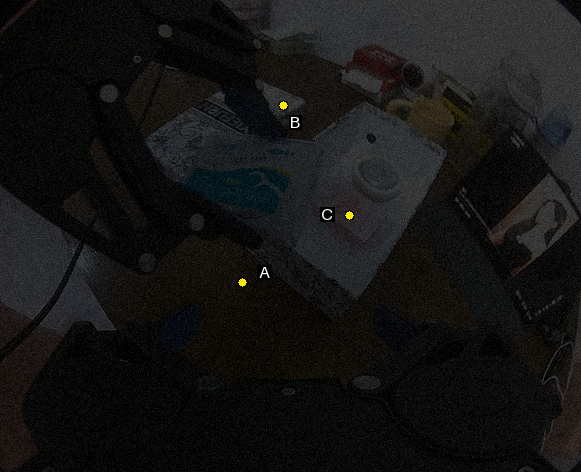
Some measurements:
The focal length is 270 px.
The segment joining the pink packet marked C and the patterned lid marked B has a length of 26 cm.
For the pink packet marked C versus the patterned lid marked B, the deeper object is the patterned lid.
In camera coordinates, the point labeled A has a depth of 36 cm.
